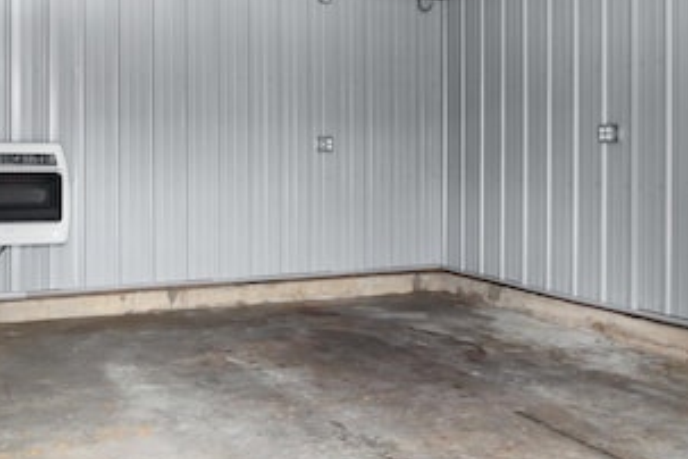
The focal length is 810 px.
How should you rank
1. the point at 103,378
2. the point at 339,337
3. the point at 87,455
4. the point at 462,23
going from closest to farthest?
the point at 87,455
the point at 103,378
the point at 339,337
the point at 462,23

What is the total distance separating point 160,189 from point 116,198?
39cm

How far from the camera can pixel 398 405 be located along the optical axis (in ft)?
14.8

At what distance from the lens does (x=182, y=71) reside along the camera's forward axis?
6.84m

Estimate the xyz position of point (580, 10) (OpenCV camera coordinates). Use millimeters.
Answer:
(1847, -1740, 6472)

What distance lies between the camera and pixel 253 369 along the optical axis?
5124 millimetres

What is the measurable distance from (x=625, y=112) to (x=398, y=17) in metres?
2.64

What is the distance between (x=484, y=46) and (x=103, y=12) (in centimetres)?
346

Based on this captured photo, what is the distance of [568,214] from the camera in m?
6.73

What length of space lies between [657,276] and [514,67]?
223 cm

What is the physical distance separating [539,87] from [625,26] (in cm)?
98

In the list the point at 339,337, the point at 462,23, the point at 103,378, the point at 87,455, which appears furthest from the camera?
the point at 462,23

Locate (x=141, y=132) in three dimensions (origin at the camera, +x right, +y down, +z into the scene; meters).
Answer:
(-1.72, -0.82, 6.69)

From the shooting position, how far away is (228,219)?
7.17m

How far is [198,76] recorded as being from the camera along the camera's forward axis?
6.92 metres

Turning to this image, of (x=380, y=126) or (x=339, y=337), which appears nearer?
(x=339, y=337)

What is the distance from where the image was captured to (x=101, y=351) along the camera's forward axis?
546 cm

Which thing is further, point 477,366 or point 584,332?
point 584,332

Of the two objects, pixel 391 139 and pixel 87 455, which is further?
pixel 391 139

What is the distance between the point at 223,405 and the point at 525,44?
4.30m

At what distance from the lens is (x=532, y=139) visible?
7071mm

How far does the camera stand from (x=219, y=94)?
702 cm

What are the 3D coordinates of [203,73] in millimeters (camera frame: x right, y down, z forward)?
(-1243, -1370, 6930)
